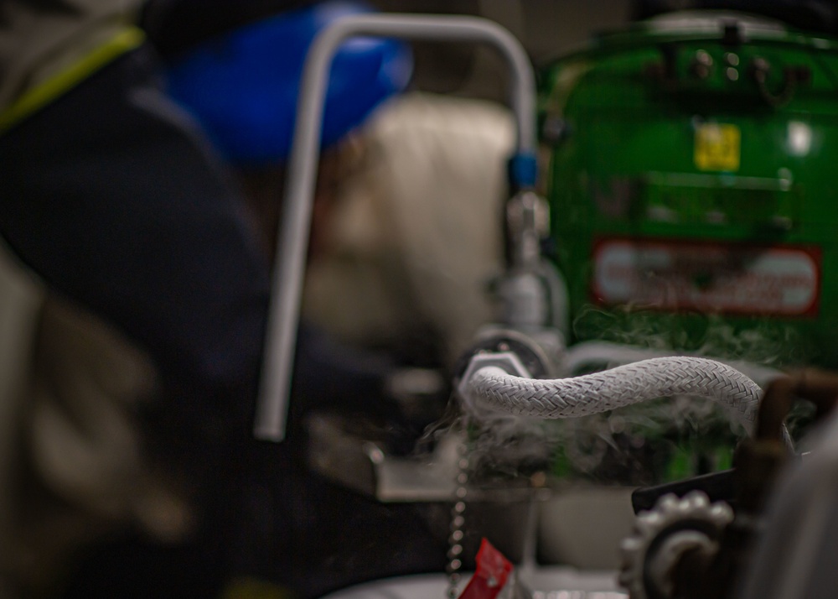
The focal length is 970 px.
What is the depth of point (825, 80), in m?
1.028
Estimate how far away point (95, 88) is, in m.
1.362
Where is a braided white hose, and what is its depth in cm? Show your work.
Location: (619, 389)
Edge pixels: (468, 389), (757, 387)
Size in pixels = √((757 − 468)² + (389 − 387)²) = 289 px
Physical size ≈ 21.0 cm
Depth = focal length × physical size ÷ size in pixels = 970 × 21.0 ÷ 289 = 70.5 cm
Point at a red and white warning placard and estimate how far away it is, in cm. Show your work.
Location: (707, 276)
Edge pixels: (593, 271), (819, 283)
Size in pixels = √((819 − 593)² + (283 − 271)²) = 226 px
Physical size ≈ 24.4 cm
Depth = focal length × physical size ÷ size in pixels = 970 × 24.4 ÷ 226 = 104.7 cm
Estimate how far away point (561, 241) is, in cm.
110.7
